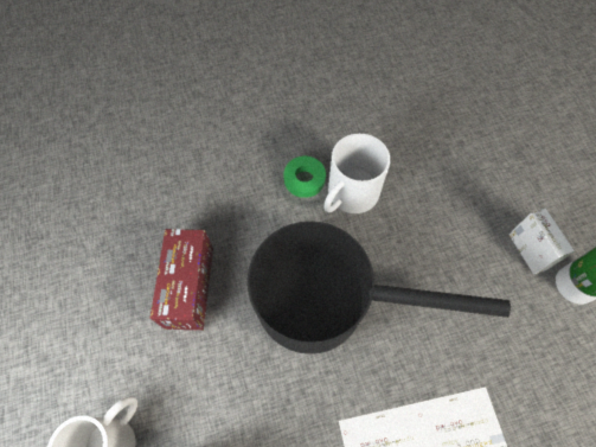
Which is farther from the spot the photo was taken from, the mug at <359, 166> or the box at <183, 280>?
mug
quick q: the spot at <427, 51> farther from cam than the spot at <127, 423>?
Yep
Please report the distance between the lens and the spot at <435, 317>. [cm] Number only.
69.3
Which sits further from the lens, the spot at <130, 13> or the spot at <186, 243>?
spot at <130, 13>
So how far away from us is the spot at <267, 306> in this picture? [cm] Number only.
69.7
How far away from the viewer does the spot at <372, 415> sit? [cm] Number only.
63.9
